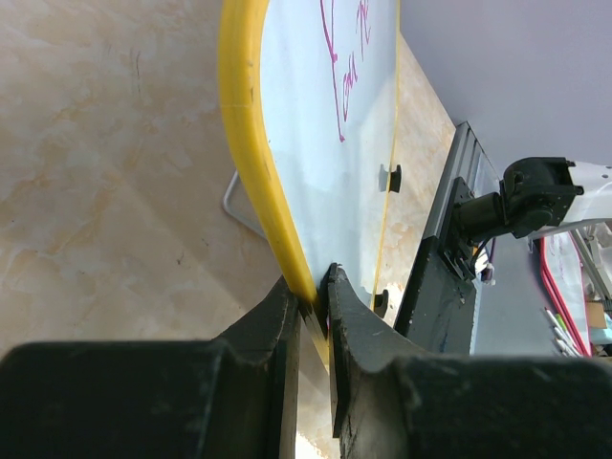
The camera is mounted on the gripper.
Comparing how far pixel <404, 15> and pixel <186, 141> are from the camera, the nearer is pixel <186, 141>.
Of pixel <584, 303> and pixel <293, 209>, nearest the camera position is pixel <293, 209>.
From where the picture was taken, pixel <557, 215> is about 45.6 cm away.
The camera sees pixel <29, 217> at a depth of 17.8 cm.
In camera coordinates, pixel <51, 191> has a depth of 18.8 cm.
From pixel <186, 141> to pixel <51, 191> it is 9.4 cm.
